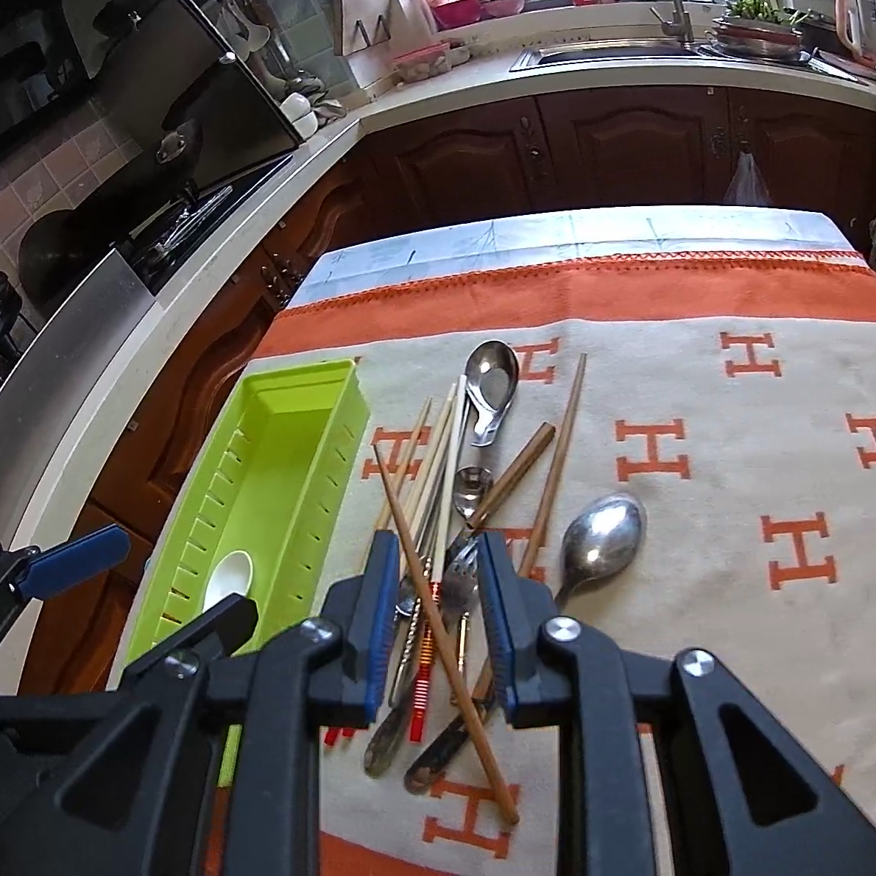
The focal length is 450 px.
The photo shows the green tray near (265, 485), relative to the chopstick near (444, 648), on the left.
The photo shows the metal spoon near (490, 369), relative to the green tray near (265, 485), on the right.
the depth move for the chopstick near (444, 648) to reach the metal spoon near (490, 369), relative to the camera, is farther
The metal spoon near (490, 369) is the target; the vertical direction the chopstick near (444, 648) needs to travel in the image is up.
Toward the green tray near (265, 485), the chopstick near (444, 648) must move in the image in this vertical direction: up.
